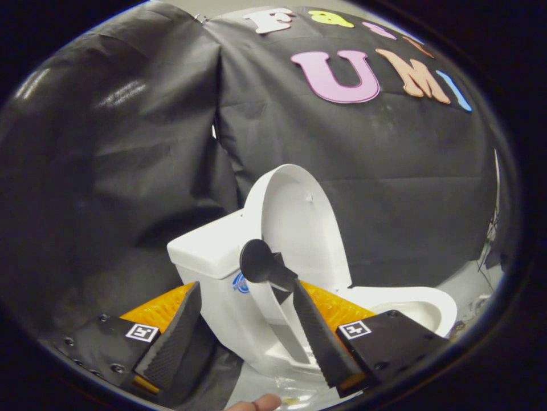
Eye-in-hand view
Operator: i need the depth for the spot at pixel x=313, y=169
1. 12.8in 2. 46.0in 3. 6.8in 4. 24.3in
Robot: 4. 24.3in
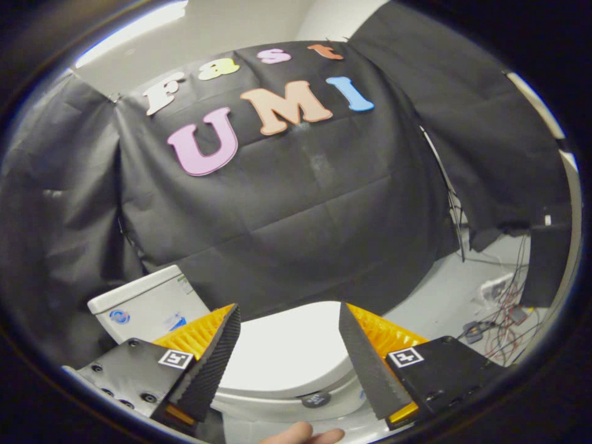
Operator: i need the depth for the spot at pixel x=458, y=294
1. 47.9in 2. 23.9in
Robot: 2. 23.9in
